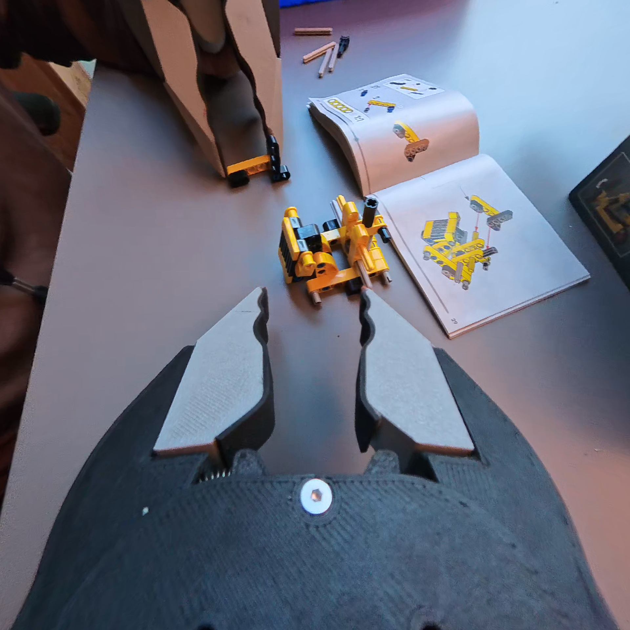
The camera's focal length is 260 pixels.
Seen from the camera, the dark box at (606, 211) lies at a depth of 0.169 m.
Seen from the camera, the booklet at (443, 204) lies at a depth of 0.191 m.
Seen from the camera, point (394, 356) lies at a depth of 0.089 m.
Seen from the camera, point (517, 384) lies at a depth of 0.149 m.
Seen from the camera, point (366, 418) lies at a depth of 0.072 m.
